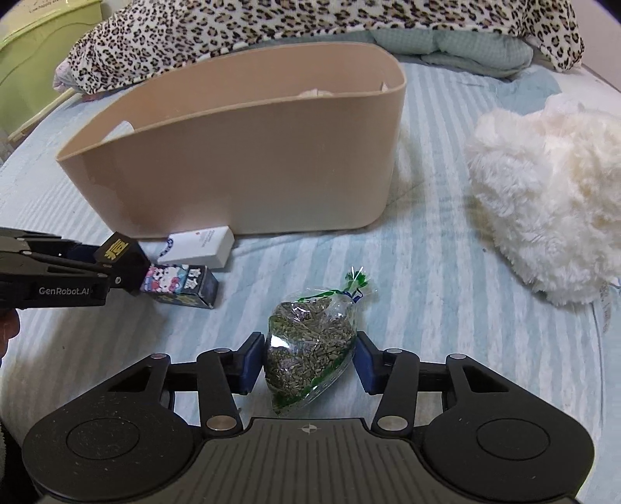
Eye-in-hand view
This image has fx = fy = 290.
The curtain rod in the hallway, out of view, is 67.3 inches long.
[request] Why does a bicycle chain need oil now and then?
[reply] Oil cuts down friction and helps keep the chain from wearing out and rusting.
[request] which is deeper the spot at pixel 151,307 or the spot at pixel 507,320
[reply] the spot at pixel 151,307
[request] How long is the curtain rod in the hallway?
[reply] 67.3 inches
[request] Tell me the distance between the camera and the spot at pixel 504,360. (in centimetres) A rough figure will do.
[reply] 15 cm
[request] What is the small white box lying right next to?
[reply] It is next to the big beige bin.
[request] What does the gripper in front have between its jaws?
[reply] A clear bag of dried green herb-like bits
[request] What's the z-distance of the striped sheet near 427,271 from the camera? (in centimetres) A rough figure will do.
[reply] 20 cm
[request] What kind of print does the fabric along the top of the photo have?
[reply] It has a leopard-style print of dark spots on a pale background.
